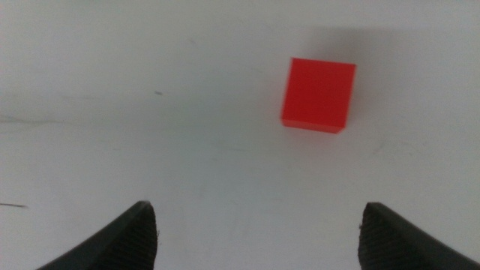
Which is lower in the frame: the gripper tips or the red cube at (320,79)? the gripper tips
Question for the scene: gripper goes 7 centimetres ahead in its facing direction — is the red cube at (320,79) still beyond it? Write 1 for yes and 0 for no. 1
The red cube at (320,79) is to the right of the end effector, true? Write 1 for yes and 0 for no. 1
